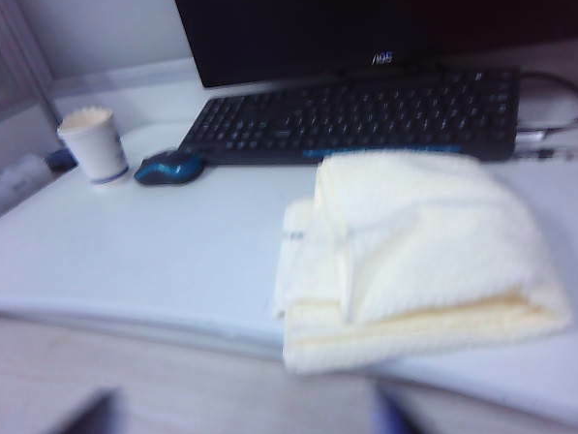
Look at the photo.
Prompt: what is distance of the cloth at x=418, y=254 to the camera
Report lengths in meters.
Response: 0.302 meters

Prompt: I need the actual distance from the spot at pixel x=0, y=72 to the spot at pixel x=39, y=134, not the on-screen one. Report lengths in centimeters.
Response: 13.5 centimeters

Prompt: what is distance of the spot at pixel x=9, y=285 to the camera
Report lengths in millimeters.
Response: 491 millimeters

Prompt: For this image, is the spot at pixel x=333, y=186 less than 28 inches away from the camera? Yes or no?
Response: yes

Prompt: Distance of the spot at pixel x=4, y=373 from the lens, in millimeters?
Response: 448 millimeters

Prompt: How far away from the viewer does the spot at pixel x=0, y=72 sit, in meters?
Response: 0.877 meters

